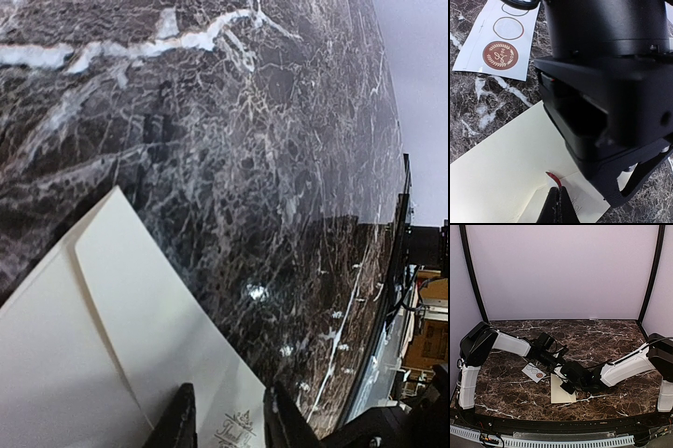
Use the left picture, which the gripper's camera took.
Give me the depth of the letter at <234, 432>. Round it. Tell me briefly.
The camera is 12 centimeters from the letter at <234, 432>.
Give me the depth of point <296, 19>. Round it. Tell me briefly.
The camera is 15 centimeters from point <296, 19>.
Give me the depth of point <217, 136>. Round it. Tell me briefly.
The camera is 10 centimeters from point <217, 136>.
